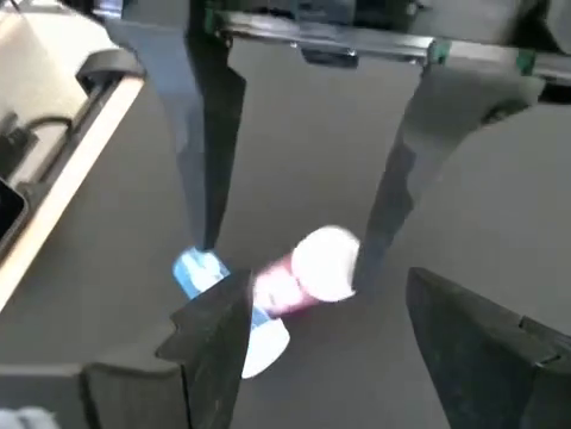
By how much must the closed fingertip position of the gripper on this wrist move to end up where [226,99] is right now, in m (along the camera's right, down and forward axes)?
(-0.034, -0.061, 0.031)

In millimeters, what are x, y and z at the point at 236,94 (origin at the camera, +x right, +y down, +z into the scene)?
(-19, -46, 147)

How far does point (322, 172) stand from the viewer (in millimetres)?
236

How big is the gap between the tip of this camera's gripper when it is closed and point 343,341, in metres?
0.084

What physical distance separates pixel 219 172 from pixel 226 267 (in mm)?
79

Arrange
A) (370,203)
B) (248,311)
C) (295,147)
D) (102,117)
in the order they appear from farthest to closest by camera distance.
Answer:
(102,117) > (295,147) > (370,203) > (248,311)

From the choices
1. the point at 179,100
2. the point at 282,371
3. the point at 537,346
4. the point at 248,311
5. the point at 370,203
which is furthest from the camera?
the point at 370,203

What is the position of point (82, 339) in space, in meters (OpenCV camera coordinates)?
(-0.100, 0.062, 0.190)

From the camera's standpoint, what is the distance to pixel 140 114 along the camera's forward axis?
275 millimetres

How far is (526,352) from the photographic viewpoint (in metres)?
0.059

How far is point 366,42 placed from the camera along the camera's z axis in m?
0.110

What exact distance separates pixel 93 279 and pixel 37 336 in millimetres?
37

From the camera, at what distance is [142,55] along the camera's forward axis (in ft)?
0.388

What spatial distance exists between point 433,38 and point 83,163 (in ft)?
0.753

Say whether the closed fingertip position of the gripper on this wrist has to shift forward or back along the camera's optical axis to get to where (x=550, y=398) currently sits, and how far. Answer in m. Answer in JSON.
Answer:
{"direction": "back", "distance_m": 0.055}

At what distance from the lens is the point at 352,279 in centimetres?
13.5

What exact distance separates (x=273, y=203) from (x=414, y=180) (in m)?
0.120

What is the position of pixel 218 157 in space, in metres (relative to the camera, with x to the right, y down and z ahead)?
(-0.024, -0.021, 0.140)

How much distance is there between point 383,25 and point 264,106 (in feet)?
0.558

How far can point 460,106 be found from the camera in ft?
0.335

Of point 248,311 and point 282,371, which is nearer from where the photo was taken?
point 248,311

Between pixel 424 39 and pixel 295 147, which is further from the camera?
pixel 295 147

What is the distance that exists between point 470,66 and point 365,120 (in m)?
0.163

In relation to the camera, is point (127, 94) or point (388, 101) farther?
point (127, 94)

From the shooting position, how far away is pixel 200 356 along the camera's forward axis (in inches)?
2.49

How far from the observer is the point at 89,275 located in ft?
0.685

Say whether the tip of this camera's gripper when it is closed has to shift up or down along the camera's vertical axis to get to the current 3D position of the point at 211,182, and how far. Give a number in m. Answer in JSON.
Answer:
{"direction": "up", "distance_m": 0.030}
